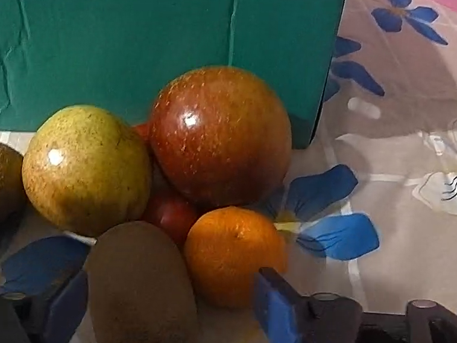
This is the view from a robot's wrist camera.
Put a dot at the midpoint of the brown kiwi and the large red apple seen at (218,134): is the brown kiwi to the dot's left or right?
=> Left.
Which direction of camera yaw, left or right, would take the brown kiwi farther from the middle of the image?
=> Right.
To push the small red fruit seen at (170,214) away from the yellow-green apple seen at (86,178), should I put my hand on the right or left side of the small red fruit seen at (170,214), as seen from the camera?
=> Left.
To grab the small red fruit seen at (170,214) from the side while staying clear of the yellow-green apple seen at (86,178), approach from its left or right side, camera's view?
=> Right.
